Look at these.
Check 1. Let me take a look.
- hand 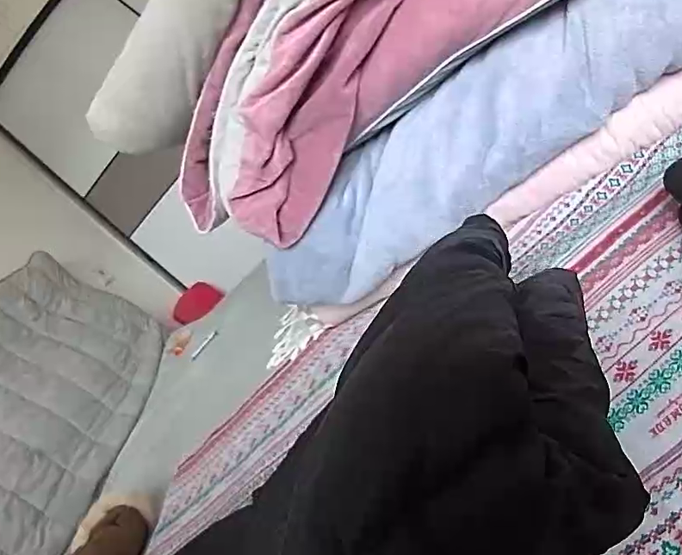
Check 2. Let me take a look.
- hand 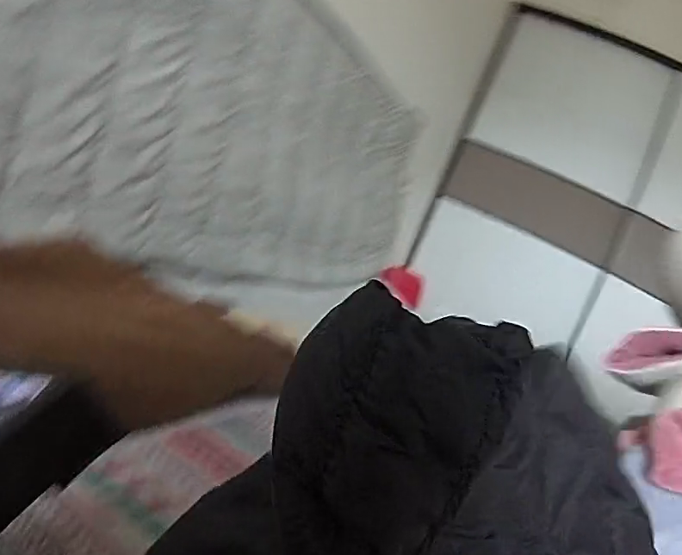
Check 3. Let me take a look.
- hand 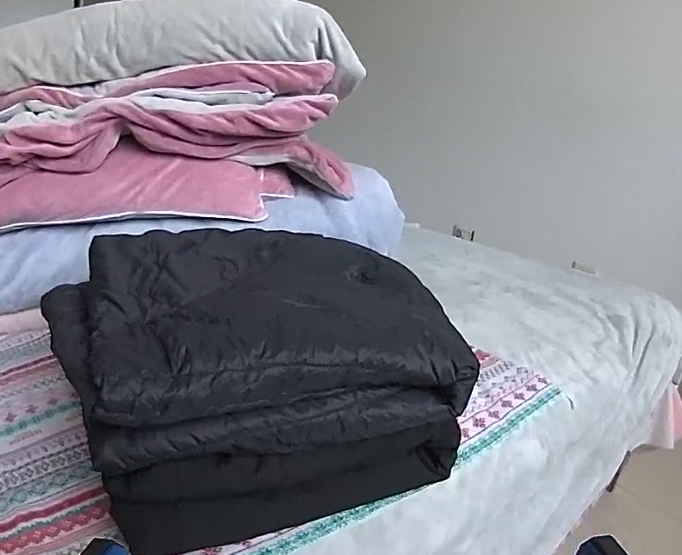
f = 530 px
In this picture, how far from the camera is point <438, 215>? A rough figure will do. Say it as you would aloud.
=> Two thousand fifty-five millimetres.
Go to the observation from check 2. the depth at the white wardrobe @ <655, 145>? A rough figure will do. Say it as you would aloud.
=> One thousand eight hundred twenty-eight millimetres.
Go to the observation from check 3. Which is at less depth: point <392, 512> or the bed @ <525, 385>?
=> Point <392, 512>.
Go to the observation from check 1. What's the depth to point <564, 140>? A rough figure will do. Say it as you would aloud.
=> Four hundred fifteen millimetres.
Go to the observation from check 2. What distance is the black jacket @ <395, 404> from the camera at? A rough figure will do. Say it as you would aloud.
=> Ninety-seven millimetres.
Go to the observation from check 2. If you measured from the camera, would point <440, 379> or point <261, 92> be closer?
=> Point <440, 379>.
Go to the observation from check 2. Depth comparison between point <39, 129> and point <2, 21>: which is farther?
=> Point <39, 129>.
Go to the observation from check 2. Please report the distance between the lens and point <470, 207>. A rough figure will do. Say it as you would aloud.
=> Two thousand one hundred twenty-two millimetres.
